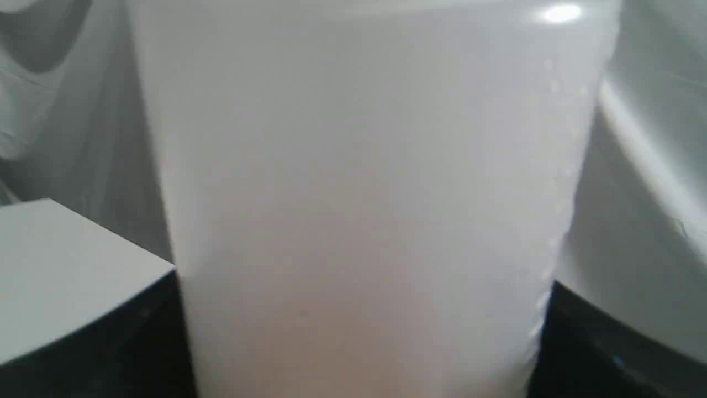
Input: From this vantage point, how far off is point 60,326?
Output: 62.7cm
